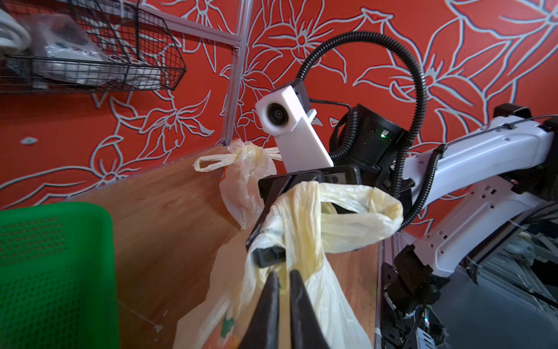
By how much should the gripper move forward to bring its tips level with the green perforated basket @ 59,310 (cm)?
9.4 centimeters
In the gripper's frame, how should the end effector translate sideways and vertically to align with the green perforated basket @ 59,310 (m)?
0.303 meters left, then 0.193 meters down
